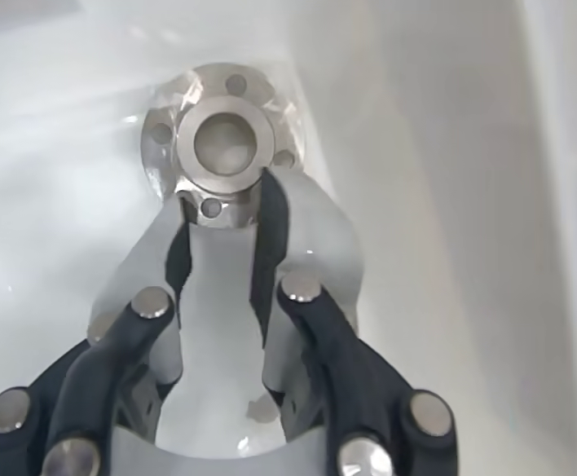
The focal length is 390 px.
Okay, the silver flanged hub @ column 220, row 142 versus the spot at pixel column 193, row 276: which one's closer to the camera?
silver flanged hub @ column 220, row 142
Looking at this photo, what's the depth of the spot at pixel column 96, row 258, in cm? Round it. Just the number.
14
For the log: distance between the spot at pixel column 320, row 4 and the silver flanged hub @ column 220, row 142, in cm? Round it. Just the number.
7
Based on this photo, what's the distance between the spot at pixel column 193, row 276 and the spot at pixel column 314, row 371, in cm? Round it. Just the number.
8
Say the depth of the spot at pixel column 26, row 442. Use cm. Round it. Just the number.
6
